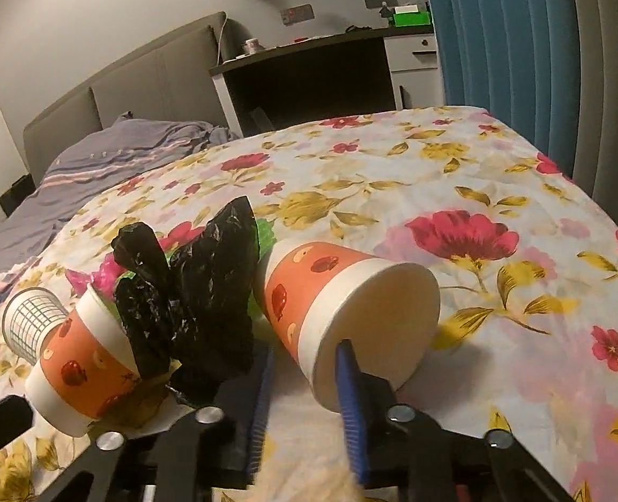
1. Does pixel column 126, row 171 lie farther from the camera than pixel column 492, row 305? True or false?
true
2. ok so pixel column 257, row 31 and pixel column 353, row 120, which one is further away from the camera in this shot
That would be pixel column 257, row 31.
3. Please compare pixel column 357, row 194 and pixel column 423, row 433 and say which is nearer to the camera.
Pixel column 423, row 433.
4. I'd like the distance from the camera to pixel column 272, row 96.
152.0 centimetres from the camera.
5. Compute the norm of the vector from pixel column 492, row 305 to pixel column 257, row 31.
About 190.4 centimetres.
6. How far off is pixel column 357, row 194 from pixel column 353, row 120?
Best guess: 28.0 centimetres.
